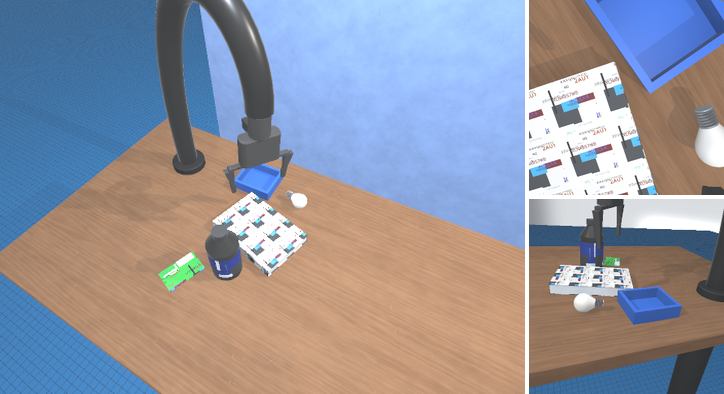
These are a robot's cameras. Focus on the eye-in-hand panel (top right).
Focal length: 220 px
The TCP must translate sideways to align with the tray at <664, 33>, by 5.8 centimeters right.
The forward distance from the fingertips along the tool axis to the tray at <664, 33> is 11.3 centimeters.
